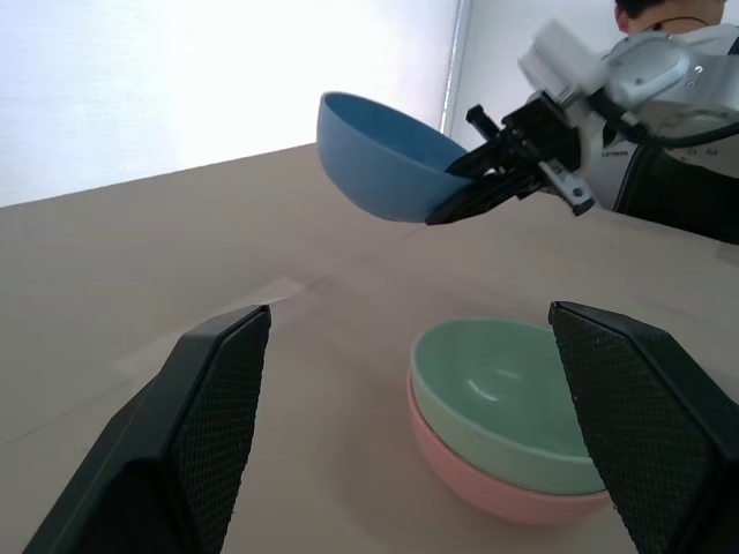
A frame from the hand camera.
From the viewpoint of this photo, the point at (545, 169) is 282 mm away.
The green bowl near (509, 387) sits 315 mm from the camera.
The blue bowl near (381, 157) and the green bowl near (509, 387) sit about 178 mm from each other.
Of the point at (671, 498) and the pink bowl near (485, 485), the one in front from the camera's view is the point at (671, 498).
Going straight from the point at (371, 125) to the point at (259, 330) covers 306 mm.
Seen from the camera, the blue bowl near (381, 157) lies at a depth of 281 mm.
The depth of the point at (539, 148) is 277 mm.
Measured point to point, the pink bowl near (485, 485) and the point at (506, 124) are 209 mm apart.
